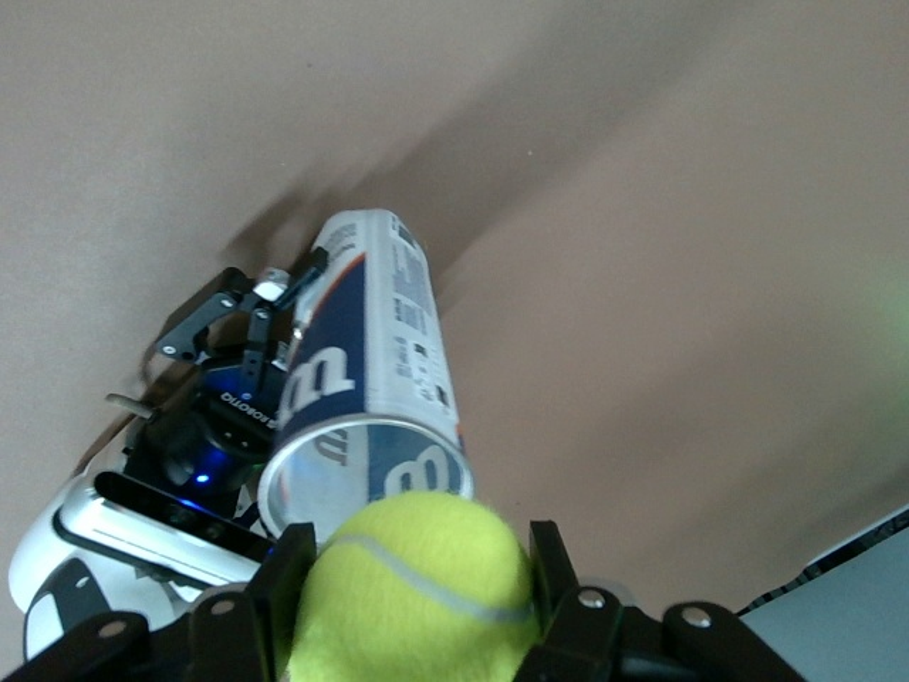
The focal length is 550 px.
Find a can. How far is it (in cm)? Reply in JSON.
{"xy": [367, 434], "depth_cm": 21.0}
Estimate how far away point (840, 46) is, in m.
0.335
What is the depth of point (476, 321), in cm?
41.1
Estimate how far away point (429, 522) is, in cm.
13.4
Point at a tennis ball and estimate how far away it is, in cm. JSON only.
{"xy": [418, 593], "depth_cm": 11.9}
